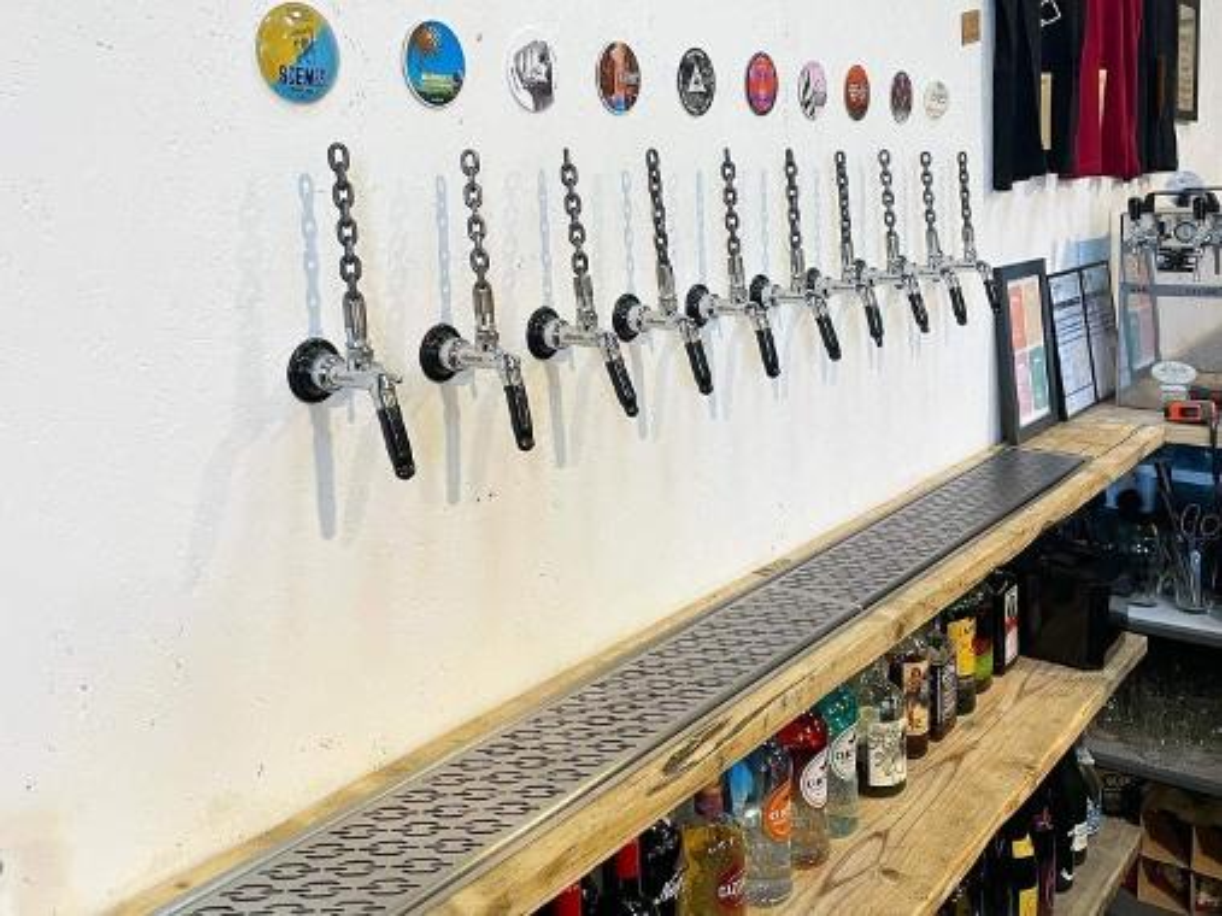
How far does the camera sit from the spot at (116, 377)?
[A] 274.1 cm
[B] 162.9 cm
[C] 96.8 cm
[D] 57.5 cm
[B]
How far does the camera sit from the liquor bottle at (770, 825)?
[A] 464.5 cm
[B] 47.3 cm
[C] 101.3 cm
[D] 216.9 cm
[D]
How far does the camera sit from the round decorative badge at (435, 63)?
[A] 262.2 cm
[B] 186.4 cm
[B]
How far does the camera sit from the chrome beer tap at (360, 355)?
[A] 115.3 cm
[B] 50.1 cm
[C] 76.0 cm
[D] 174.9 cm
[D]
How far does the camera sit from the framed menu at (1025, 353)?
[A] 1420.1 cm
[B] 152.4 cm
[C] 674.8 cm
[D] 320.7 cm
[D]
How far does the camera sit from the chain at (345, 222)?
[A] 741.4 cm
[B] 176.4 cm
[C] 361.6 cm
[B]
